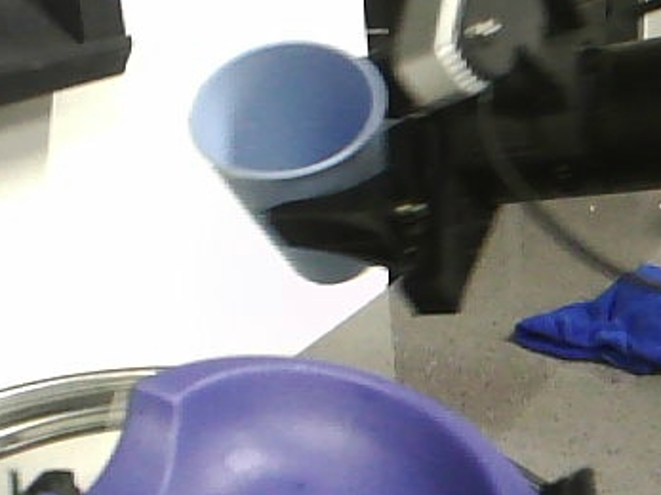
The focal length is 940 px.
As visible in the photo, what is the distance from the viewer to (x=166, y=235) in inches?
27.83

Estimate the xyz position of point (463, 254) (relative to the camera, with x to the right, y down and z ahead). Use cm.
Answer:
(5.2, 0.3, 36.6)

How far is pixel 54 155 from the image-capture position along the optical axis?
0.610m

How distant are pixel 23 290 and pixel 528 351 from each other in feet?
1.467

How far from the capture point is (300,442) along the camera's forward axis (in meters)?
0.126

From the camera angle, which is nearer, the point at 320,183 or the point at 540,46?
the point at 540,46

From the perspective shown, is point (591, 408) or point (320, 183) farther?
point (591, 408)

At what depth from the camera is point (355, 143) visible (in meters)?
0.384

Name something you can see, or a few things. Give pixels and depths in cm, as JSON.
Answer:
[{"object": "blue cloth", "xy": [618, 318], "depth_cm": 82.5}, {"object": "pale blue ribbed cup", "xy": [284, 126], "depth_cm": 42.8}]

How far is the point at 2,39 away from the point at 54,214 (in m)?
0.142

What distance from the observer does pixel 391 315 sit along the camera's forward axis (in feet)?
3.079

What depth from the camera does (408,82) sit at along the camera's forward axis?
0.326m

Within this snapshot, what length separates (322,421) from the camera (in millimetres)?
128

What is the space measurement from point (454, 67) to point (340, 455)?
210 mm

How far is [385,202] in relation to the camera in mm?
375

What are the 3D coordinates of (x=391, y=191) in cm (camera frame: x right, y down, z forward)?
(2.4, -2.3, 37.8)

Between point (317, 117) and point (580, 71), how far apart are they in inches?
5.05

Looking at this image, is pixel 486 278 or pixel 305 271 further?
pixel 486 278
